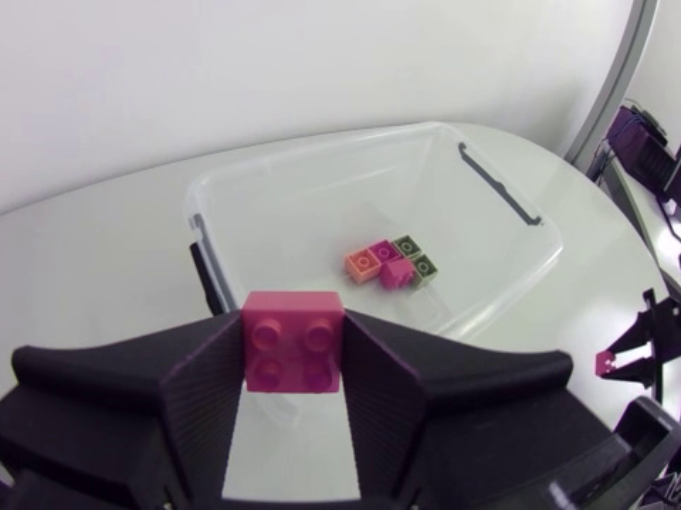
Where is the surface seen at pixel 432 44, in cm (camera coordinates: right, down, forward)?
(19.7, -40.4, 51.7)

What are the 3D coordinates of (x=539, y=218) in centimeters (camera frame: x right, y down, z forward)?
(19.5, -3.0, 26.8)

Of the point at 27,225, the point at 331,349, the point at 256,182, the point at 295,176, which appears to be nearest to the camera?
the point at 331,349

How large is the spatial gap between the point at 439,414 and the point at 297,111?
56.1cm

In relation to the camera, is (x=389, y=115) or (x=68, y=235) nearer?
(x=68, y=235)

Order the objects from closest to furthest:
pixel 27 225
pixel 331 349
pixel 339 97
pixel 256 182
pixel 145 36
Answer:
pixel 331 349 < pixel 256 182 < pixel 145 36 < pixel 27 225 < pixel 339 97

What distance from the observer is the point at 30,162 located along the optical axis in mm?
320

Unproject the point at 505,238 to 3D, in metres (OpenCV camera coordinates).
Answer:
(0.177, -0.014, 0.311)

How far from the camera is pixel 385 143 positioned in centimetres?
29.4

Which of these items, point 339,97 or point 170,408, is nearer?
point 170,408

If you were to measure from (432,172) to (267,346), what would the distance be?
316 millimetres

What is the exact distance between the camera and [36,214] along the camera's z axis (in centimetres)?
35.2

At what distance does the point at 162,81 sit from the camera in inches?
14.27

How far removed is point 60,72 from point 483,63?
83.1 cm

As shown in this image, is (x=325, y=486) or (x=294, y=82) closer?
(x=325, y=486)

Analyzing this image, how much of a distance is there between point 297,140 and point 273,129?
1.90 inches

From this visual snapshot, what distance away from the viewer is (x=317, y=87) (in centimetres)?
50.0

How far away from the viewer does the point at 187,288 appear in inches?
13.75

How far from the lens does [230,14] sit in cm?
33.2

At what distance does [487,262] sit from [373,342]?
32.4 centimetres

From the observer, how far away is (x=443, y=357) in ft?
0.192

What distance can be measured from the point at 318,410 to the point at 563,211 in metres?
0.634

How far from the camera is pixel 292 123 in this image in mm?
542
